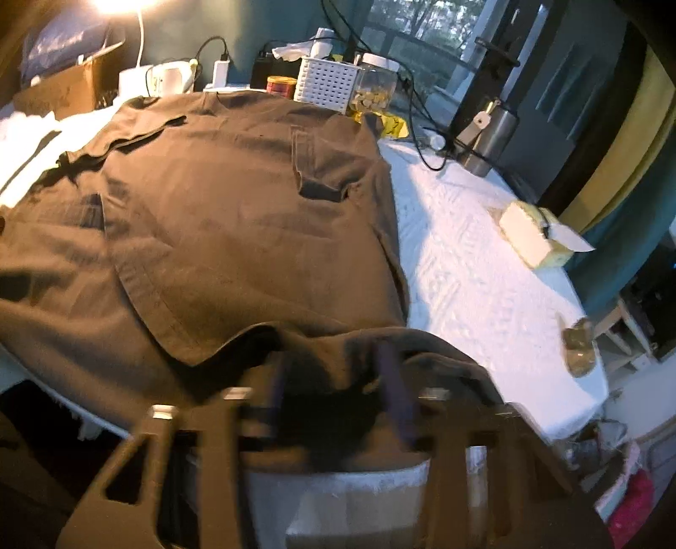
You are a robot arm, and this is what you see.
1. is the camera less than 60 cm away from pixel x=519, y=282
Yes
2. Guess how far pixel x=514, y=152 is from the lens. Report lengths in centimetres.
165.9
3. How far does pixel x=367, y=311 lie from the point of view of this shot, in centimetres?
15.5
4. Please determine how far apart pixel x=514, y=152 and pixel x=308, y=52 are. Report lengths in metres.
2.171
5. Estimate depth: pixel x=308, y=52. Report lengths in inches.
13.4
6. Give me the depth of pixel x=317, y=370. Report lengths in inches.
4.5
